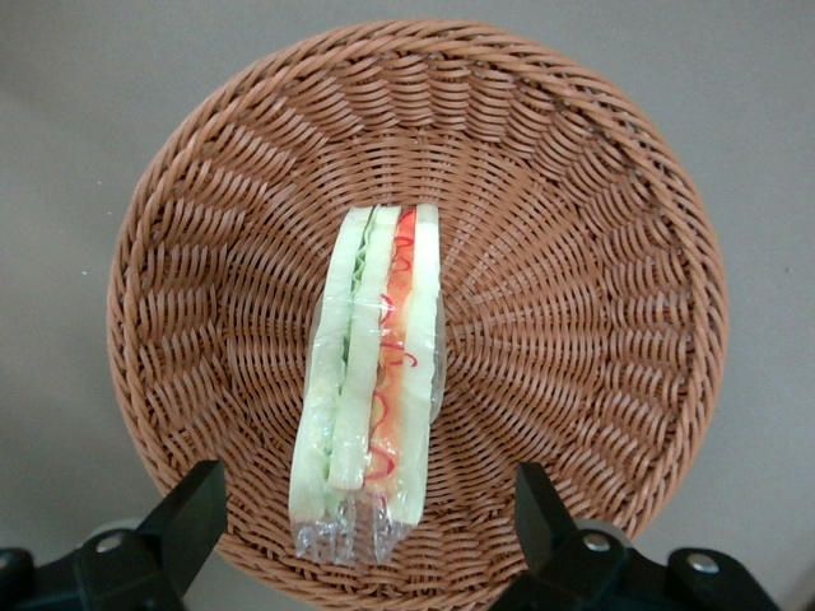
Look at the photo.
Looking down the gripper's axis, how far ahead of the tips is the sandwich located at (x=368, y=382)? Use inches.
About 1.2 inches.
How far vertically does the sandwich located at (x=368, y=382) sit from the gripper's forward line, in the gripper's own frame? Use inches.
0.8 inches up.
